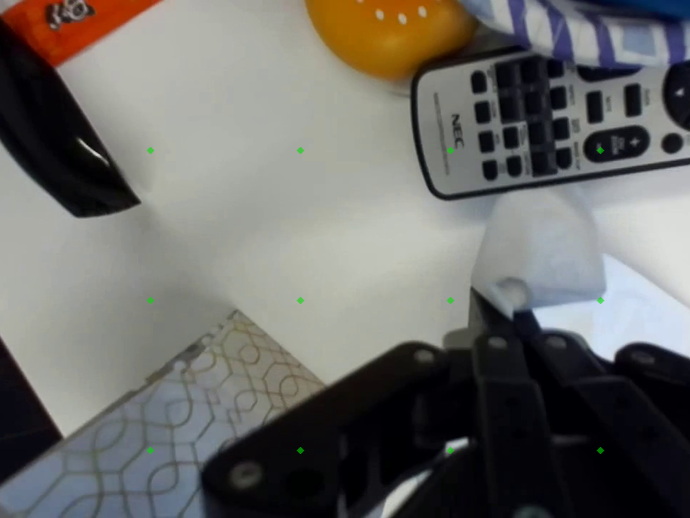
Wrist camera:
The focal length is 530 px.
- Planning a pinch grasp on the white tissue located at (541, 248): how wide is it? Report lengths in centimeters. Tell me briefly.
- Maybe 3.8cm.
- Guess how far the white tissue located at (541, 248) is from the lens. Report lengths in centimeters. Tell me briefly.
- 15.5cm or so.
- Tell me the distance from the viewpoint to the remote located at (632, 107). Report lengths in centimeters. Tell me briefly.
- Looks like 18.6cm.
